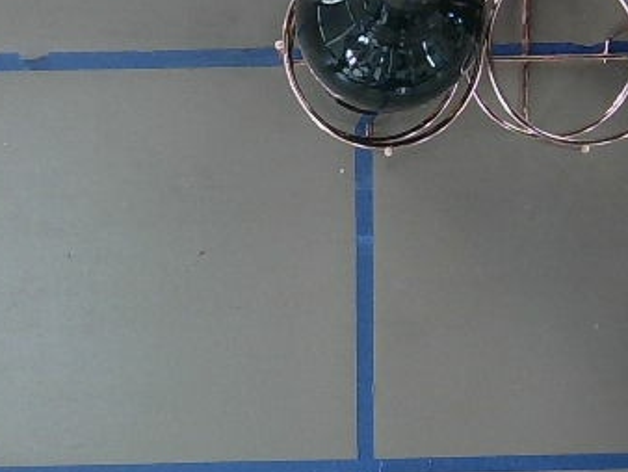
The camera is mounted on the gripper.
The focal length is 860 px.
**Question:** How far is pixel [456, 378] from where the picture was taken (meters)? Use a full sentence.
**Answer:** Relative to the camera, pixel [456, 378] sits at a depth of 0.501 meters.

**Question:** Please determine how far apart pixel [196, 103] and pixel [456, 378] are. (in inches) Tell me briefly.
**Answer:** Straight-line distance, pixel [196, 103] to pixel [456, 378]: 8.5 inches.

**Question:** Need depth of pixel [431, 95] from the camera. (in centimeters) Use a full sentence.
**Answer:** From the lens, pixel [431, 95] is about 31.8 centimeters away.

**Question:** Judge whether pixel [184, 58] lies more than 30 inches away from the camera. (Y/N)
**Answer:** N

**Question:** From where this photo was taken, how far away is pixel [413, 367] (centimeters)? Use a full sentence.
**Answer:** The estimated depth of pixel [413, 367] from the camera is 50.0 centimeters.

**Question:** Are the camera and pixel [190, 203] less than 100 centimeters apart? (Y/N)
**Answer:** Y

